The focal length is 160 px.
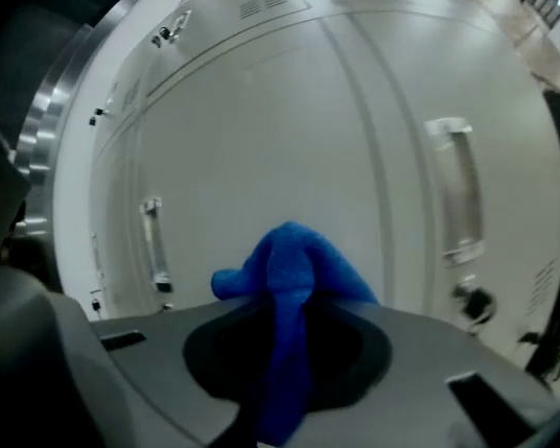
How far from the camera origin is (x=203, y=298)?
0.139 metres

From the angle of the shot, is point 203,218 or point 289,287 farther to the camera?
point 203,218

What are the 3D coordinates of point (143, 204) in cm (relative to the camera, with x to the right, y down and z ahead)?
(-16.8, -2.1, 16.1)

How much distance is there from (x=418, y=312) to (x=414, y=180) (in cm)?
9.7

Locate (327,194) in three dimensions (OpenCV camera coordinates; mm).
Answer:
(31, -19, 98)

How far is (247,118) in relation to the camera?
111 mm

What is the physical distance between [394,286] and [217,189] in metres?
0.152

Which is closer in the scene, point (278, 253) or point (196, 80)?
point (278, 253)

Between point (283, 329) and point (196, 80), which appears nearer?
point (283, 329)

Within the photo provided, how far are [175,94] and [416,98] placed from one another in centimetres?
25.0

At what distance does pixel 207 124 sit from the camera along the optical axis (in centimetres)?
12.4

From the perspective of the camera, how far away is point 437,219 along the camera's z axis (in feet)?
0.252

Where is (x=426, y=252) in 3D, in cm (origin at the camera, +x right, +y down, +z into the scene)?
(9.8, 2.1, 8.1)

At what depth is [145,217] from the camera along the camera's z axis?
6.33 inches

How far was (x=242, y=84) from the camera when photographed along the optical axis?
0.110 m

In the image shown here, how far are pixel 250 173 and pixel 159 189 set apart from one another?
0.381 ft

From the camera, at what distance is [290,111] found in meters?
0.100

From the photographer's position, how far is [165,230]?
0.488 ft

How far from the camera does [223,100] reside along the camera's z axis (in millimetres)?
118

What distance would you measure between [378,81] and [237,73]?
0.126 m

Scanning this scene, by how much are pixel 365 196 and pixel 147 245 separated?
23.1 centimetres
